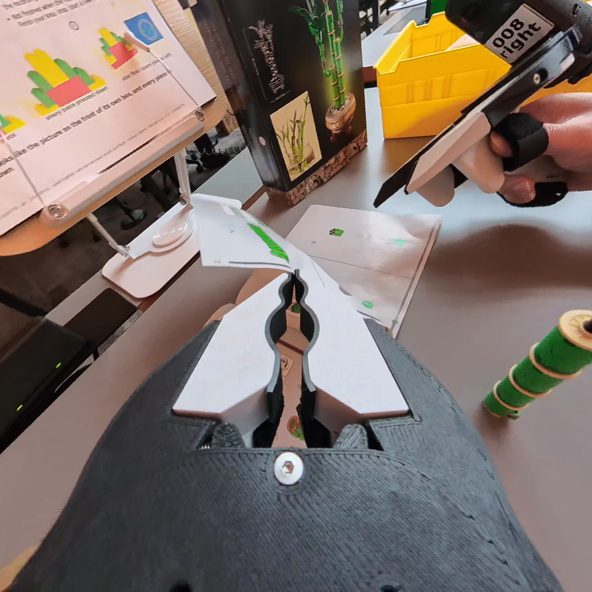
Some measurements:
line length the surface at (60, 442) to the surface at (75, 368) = 0.09 metres
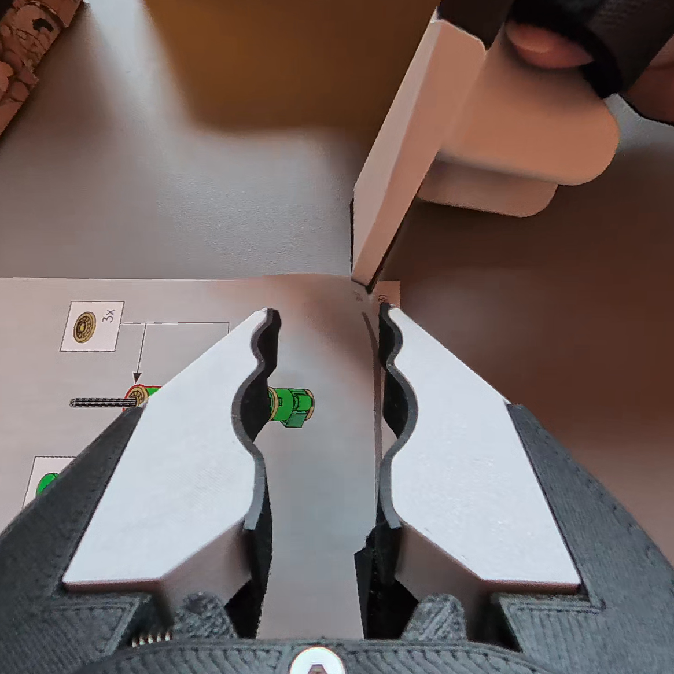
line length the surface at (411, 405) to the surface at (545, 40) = 0.10 metres
